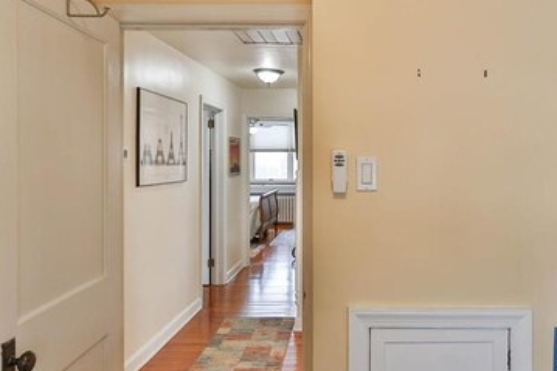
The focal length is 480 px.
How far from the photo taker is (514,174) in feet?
5.05

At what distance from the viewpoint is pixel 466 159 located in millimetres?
1562

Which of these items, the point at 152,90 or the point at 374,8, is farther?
the point at 152,90

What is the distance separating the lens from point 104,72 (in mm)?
1918

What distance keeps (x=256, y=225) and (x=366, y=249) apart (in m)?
6.27

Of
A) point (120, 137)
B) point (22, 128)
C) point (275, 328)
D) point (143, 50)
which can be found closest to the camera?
point (22, 128)

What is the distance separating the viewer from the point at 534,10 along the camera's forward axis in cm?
151

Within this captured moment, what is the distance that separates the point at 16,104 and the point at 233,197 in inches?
180

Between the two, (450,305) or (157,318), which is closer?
(450,305)

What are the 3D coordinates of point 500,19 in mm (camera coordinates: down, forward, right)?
(-555, 1527, 744)

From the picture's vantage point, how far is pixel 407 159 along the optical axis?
1591 millimetres

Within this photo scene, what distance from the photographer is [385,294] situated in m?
1.61

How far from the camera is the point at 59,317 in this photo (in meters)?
1.62

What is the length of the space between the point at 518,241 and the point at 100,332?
60.8 inches

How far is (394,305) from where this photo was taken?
5.26 ft

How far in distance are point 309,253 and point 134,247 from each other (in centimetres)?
192

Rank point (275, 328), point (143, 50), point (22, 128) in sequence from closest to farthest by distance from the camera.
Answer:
point (22, 128) < point (143, 50) < point (275, 328)

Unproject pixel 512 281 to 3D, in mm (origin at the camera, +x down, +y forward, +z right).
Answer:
(325, 1547, 792)

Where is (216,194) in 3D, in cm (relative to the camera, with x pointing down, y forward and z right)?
(10, 542, -65)

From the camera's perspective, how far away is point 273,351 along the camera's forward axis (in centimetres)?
362

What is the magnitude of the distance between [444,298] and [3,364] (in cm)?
127

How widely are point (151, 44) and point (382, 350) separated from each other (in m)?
2.79
